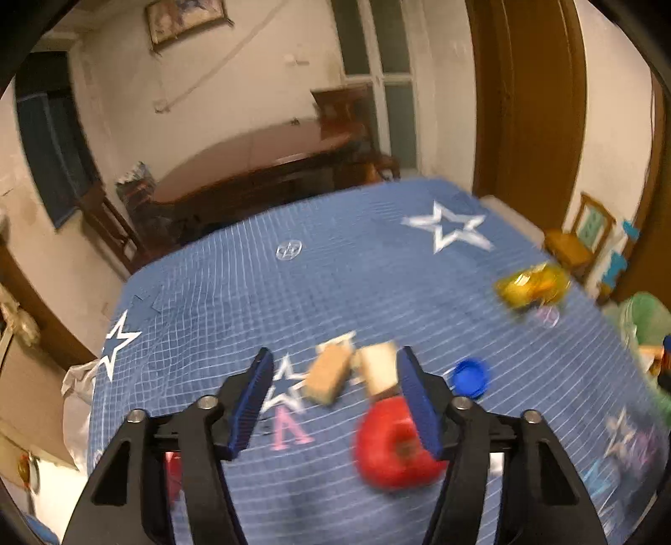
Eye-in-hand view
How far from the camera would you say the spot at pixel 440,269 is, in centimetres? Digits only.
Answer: 34.2
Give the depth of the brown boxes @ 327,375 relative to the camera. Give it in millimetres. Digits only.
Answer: 225
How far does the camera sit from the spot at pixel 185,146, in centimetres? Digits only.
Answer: 152.5
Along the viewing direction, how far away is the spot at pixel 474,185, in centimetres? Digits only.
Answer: 178.4
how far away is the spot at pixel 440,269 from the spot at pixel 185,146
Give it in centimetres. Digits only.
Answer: 205.6
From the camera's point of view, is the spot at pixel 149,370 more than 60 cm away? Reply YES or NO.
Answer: NO
